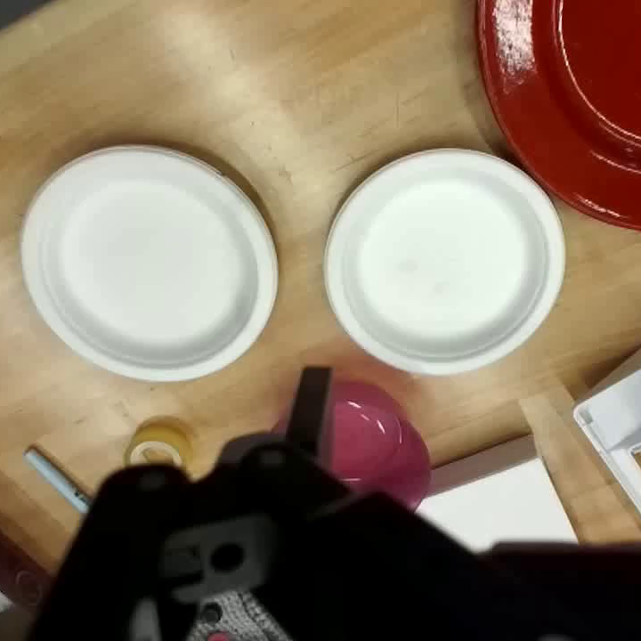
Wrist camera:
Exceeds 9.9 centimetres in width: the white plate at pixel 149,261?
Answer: yes
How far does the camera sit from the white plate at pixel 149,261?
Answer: approx. 41.0 centimetres
